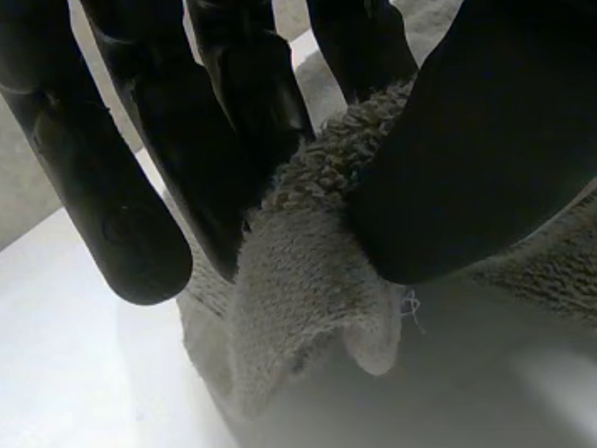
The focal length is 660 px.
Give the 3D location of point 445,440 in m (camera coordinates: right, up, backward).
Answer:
(0.040, -0.059, -0.173)

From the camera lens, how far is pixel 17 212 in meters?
0.664

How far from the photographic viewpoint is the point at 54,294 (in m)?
0.470

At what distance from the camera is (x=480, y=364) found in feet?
0.617

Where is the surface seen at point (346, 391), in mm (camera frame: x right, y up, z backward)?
(16, -55, -212)

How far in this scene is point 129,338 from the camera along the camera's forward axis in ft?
1.116

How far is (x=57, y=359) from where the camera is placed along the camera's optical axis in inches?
14.67

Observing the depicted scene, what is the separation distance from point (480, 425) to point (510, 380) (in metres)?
0.016

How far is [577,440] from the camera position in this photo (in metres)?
0.151

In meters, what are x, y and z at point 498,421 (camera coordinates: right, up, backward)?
(0.053, -0.053, -0.168)

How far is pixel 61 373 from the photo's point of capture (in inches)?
13.96

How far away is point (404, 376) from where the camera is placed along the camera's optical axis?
202mm

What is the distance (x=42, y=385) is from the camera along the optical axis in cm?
35.7
